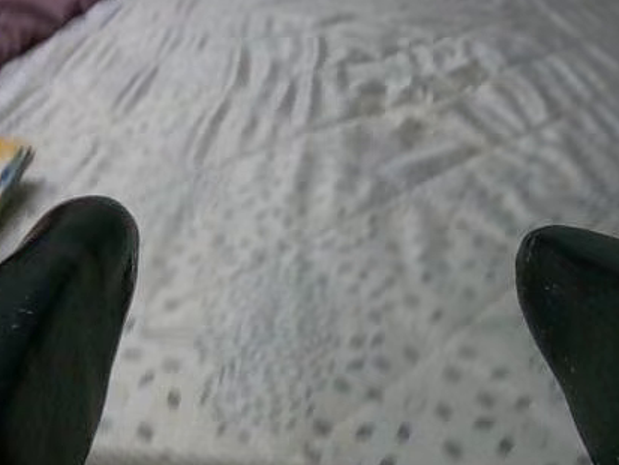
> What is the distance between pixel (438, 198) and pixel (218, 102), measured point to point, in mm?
approx. 204 mm
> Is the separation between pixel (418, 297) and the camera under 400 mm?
yep
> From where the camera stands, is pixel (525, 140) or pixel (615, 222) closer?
pixel (615, 222)
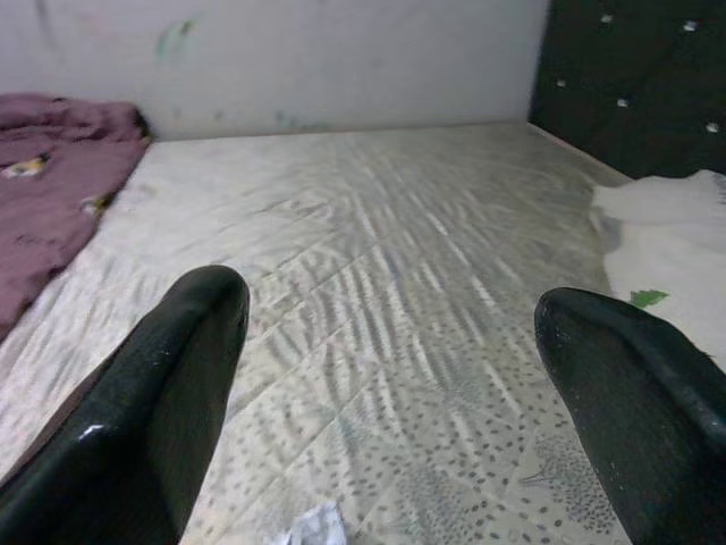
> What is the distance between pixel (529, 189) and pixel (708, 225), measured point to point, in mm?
approx. 504 mm
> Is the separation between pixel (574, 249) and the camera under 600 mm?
nope
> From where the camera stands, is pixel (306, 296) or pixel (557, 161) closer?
pixel (306, 296)
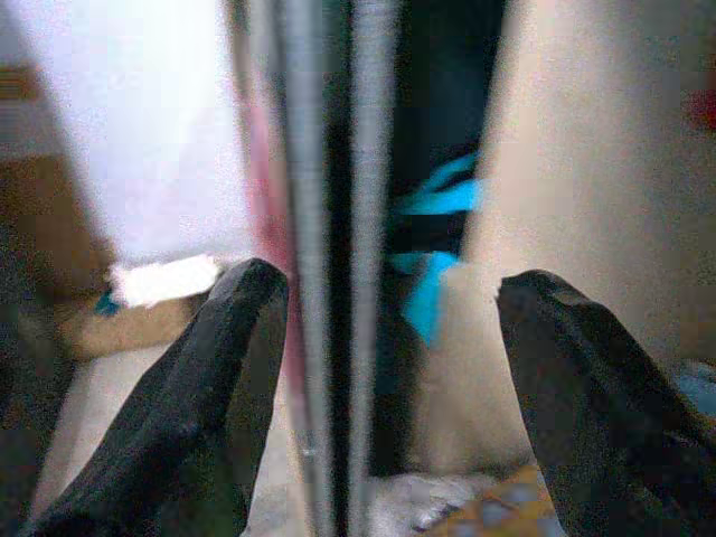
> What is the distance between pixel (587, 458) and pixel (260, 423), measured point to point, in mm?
approx. 53 mm
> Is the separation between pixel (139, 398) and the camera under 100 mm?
yep
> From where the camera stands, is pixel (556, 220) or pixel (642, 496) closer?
pixel (642, 496)
